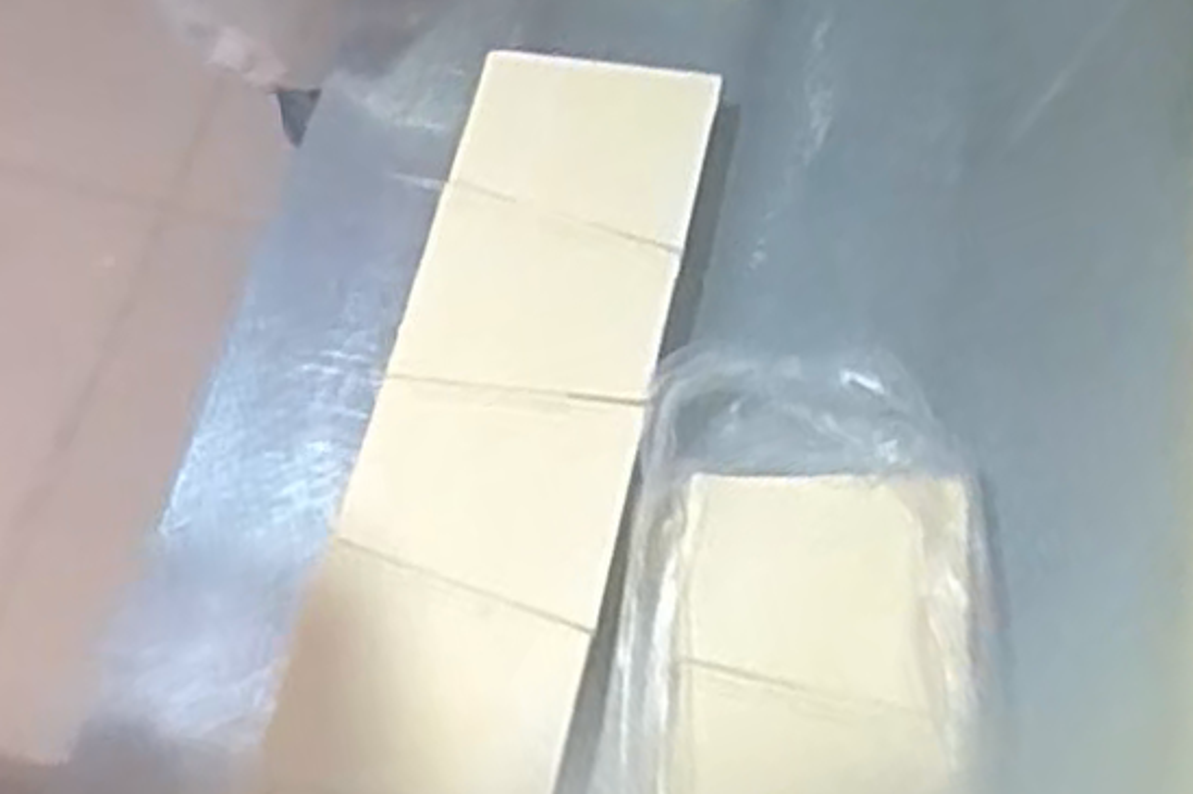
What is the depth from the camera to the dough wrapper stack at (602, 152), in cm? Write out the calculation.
Edge pixels: (469, 111), (703, 168)
Actual span across the view: about 10.2 cm
Span in the image = sqrt((703 - 469)^2 + (168 - 111)^2) = 241 px
Focal length: about 1480 px
Depth = focal length * actual span / span in the image = 1480 * 10.2 / 241 = 62.6 cm
